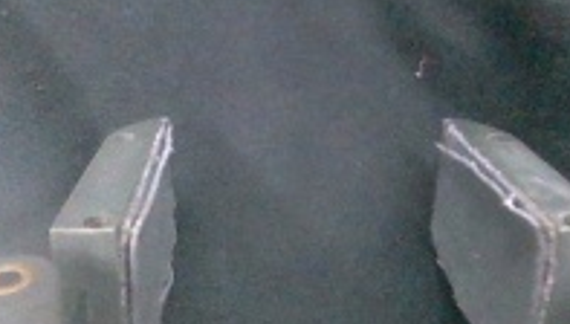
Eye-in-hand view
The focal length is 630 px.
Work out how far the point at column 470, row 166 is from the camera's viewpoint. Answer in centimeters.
8.8cm
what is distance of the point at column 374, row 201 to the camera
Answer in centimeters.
10.9cm
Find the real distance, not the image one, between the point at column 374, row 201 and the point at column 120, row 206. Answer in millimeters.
50mm
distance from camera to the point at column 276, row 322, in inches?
3.9in
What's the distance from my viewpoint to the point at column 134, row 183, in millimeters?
78mm
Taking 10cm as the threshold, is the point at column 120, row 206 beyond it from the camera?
no
